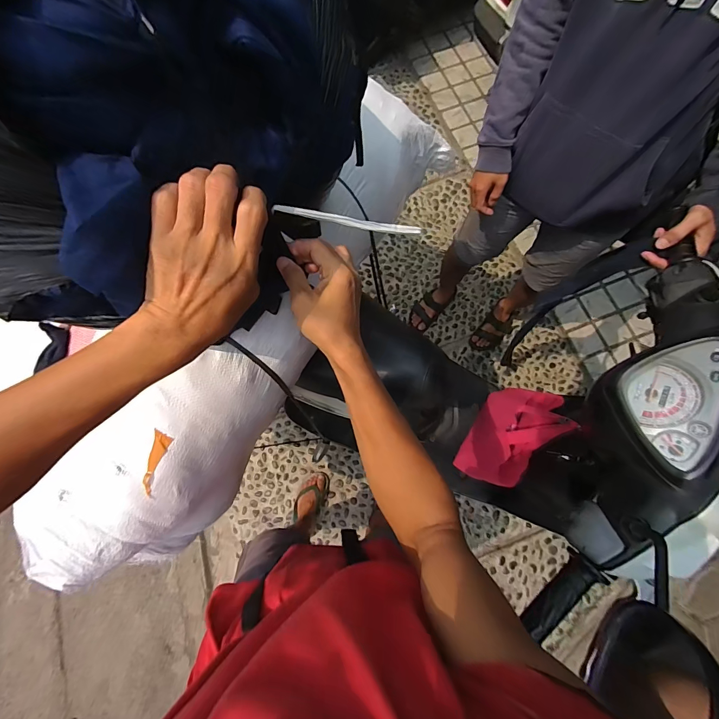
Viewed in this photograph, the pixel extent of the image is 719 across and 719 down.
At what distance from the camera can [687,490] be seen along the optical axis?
379mm

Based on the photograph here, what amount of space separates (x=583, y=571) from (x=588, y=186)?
666 millimetres

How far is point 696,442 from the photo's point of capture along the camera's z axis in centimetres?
38.7

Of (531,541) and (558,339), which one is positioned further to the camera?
(558,339)

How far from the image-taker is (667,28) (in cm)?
48.4

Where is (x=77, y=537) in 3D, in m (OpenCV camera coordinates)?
(-0.395, 0.250, 0.495)

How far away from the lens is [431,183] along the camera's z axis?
182.3cm

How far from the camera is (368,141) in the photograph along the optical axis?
61.3 centimetres

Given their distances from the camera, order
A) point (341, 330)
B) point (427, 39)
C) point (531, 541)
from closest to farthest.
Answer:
point (341, 330) < point (531, 541) < point (427, 39)

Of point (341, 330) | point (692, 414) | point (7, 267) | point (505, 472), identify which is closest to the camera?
point (7, 267)

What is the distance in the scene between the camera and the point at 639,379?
0.450 m

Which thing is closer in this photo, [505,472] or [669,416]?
[669,416]

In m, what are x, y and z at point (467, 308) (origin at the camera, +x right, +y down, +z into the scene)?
(0.492, -0.232, 1.612)

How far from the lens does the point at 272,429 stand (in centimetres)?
149.7

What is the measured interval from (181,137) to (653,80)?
68.4cm

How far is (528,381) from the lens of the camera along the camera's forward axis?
4.947ft

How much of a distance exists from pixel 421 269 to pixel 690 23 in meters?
1.210

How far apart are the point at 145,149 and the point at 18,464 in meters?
0.220

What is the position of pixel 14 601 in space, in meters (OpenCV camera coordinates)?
(-1.593, 1.119, 1.631)

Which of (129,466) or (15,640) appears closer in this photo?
(129,466)

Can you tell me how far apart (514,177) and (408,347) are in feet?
1.432

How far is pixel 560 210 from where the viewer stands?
0.748m

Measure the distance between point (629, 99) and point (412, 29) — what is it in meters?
1.856
